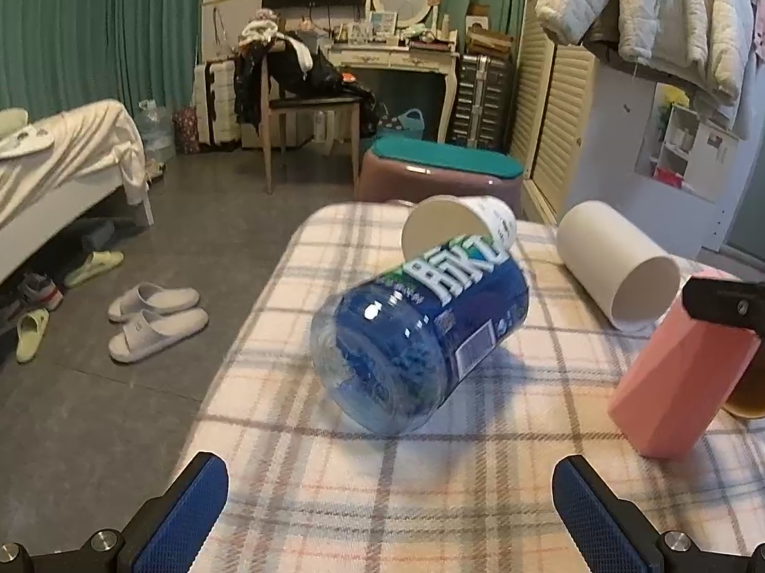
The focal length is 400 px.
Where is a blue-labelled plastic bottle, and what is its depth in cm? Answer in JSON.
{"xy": [395, 343], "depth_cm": 15.6}
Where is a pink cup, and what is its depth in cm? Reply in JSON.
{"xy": [691, 364], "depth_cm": 15.2}
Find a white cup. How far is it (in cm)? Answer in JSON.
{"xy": [630, 277], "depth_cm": 23.6}
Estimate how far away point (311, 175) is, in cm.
192.0
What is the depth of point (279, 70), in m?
1.339
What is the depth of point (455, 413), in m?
0.203
